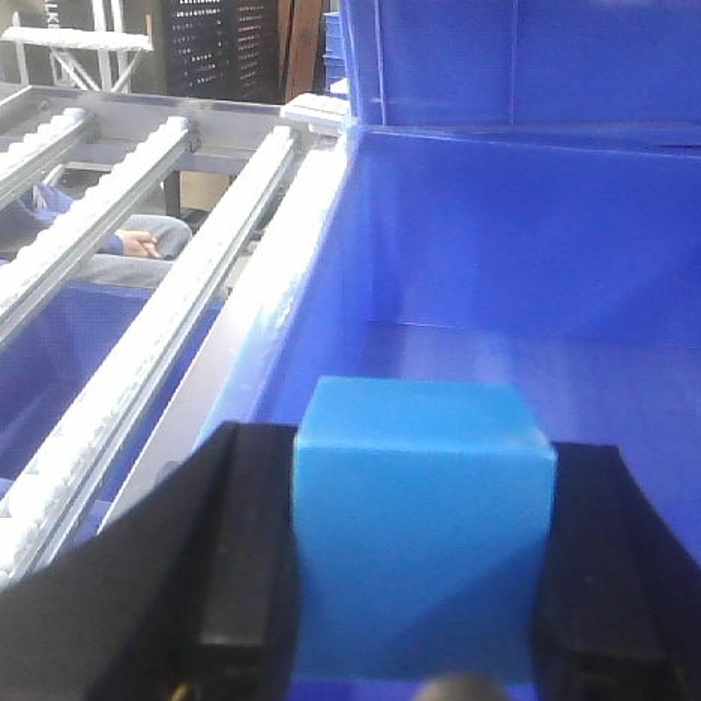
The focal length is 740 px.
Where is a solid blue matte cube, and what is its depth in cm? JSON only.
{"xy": [425, 479], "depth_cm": 9.3}
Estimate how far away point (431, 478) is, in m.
0.09
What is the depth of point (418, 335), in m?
0.63
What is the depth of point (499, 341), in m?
0.62
